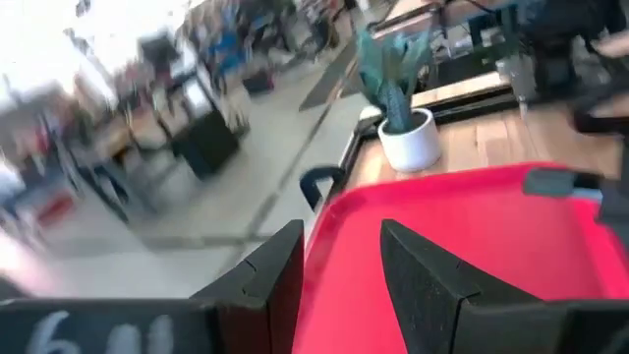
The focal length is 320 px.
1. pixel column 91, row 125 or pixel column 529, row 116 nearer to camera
pixel column 529, row 116
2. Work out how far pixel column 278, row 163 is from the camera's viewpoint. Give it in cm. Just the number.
313.5
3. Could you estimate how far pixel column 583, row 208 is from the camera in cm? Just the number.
34.8
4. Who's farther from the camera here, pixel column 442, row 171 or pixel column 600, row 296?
pixel column 442, row 171
